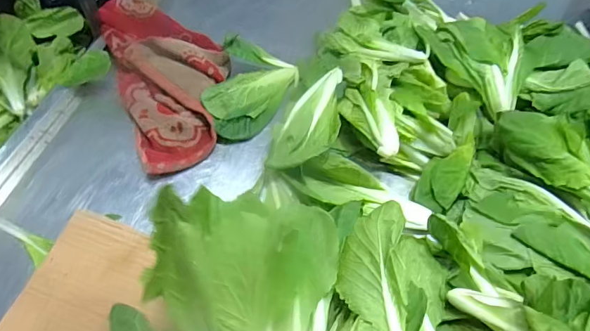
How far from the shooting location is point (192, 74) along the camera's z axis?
58.3 centimetres

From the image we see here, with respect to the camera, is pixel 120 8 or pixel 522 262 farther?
pixel 120 8

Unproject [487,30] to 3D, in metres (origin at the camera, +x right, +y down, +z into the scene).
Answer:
(0.272, -0.191, 0.601)

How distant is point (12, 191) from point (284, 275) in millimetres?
396

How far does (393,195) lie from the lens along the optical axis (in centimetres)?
54.1

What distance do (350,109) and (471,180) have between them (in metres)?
0.173

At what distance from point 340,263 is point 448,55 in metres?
0.344

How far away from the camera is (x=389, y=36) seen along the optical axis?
59.9 centimetres

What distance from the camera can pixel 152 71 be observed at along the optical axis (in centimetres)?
57.7

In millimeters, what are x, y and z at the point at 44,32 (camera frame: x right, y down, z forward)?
(-500, -266, 858)

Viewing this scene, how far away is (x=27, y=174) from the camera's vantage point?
53.7cm

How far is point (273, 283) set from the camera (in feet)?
1.035

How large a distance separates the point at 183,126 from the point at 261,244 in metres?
0.295

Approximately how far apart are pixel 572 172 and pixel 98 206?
21.78 inches

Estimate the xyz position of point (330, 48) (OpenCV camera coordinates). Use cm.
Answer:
(5.2, -17.1, 62.5)

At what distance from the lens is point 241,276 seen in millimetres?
309

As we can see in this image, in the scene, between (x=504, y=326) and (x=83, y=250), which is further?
(x=83, y=250)

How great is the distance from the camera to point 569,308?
1.243 ft

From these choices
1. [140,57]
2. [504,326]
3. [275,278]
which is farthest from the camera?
[140,57]

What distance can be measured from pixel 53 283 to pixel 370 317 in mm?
325

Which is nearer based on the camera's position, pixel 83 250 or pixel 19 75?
pixel 83 250

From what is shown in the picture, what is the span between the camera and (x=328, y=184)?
1.762 ft

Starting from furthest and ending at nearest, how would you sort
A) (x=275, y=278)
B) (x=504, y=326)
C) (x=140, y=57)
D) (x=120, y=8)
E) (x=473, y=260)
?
(x=120, y=8) → (x=140, y=57) → (x=473, y=260) → (x=504, y=326) → (x=275, y=278)
